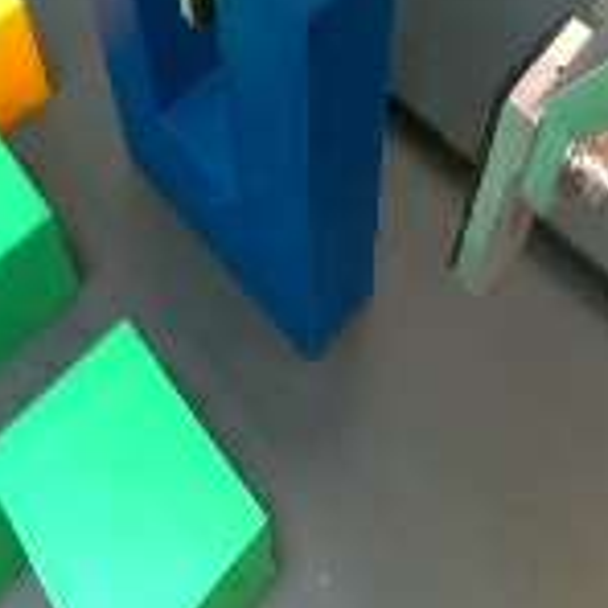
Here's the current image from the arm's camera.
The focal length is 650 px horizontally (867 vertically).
(1) Not the pixel distance, the real one: how far is point (437, 293) from point (18, 552)? Give it in centimeters.
Solution: roughly 14cm
(2) Figure out whether point (318, 174) or point (437, 293) is nearer the camera.
Solution: point (318, 174)
(3) How far off is point (166, 166) from whoever took this picture? Give it in centimeters.
Solution: roughly 22cm
(4) Find the depth of point (326, 92). Give it in centimeters.
Solution: roughly 14cm
(5) I need to know: is point (203, 240) over 10cm from the camera? True or false?
Solution: true
(6) What's the distance from my viewpoint to point (18, 552)? Give it in centimeters.
Solution: roughly 18cm
(7) At what distance from the camera does point (121, 314) appear? Give it in centimeters.
Solution: roughly 22cm
(8) What's the spatial distance between point (121, 314) and point (318, 174)? Give it in centimeters.
Solution: roughly 9cm
